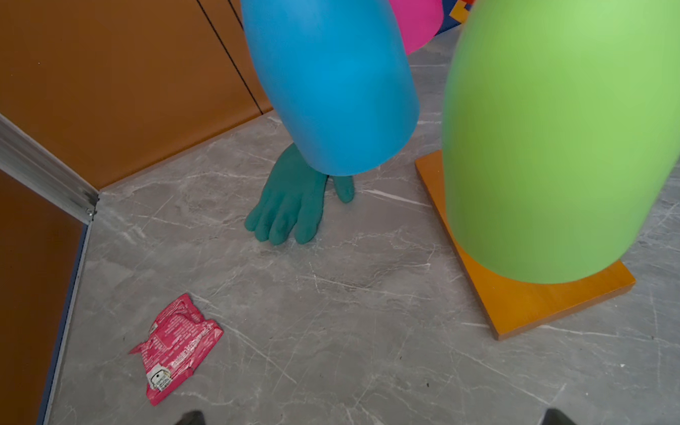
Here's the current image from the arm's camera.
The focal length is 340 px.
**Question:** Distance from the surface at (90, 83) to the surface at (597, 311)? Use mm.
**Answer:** 688 mm

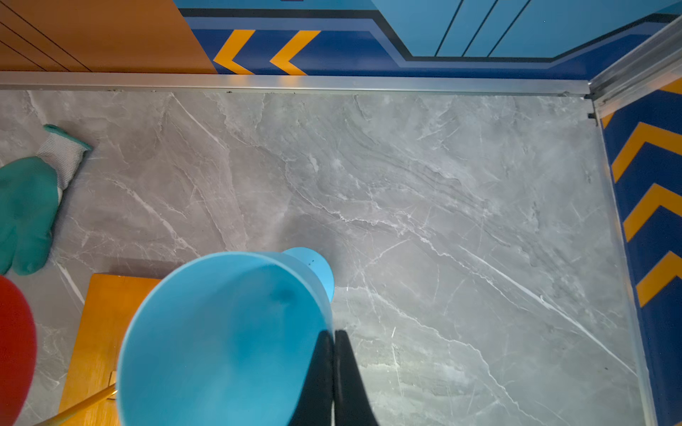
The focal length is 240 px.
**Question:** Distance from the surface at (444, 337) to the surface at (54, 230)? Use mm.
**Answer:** 505 mm

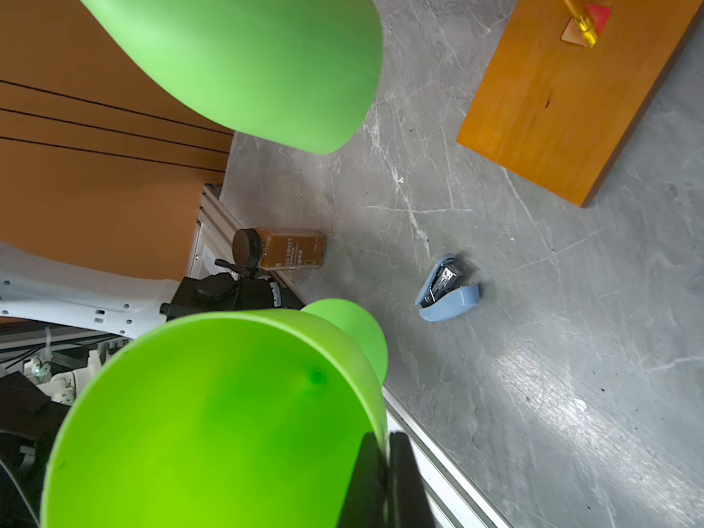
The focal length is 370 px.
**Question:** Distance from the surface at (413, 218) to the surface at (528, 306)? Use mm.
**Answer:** 141 mm

